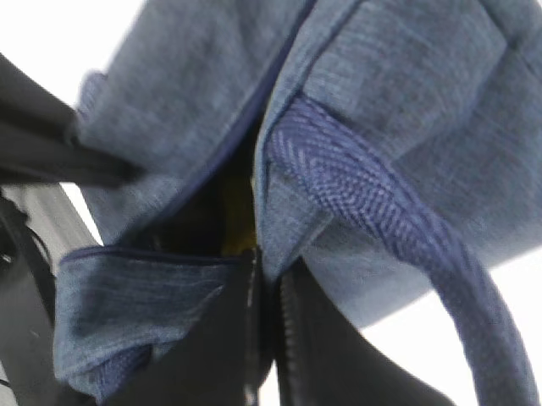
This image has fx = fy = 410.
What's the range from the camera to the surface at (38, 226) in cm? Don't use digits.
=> fifty centimetres
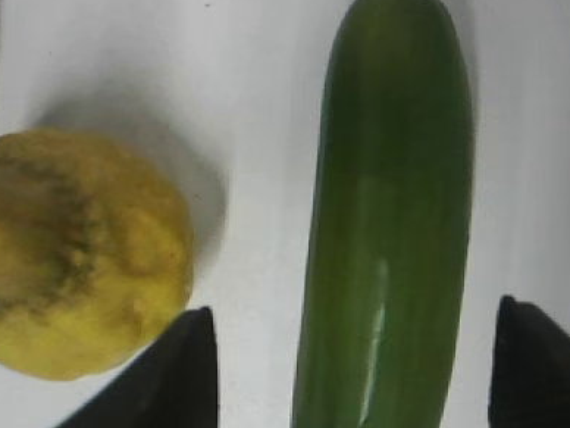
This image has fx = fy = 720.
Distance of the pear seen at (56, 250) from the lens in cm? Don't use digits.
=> eighteen centimetres
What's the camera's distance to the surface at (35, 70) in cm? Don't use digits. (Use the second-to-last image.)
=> fifty-one centimetres
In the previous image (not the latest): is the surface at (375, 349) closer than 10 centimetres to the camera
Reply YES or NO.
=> YES
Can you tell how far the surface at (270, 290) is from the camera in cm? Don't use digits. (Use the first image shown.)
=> ten centimetres
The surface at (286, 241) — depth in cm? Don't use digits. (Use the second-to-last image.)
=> ten centimetres
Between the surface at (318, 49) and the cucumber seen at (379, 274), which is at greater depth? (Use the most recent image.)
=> the surface at (318, 49)
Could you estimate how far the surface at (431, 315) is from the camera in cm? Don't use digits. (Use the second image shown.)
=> twenty centimetres
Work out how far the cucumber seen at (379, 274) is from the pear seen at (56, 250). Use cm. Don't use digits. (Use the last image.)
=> eight centimetres
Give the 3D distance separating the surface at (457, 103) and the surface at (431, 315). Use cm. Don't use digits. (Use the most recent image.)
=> six centimetres
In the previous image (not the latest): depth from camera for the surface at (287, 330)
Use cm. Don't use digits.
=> eight centimetres
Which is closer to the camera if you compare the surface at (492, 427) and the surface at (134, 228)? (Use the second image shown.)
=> the surface at (492, 427)
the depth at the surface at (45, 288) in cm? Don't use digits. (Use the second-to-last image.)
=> forty-two centimetres
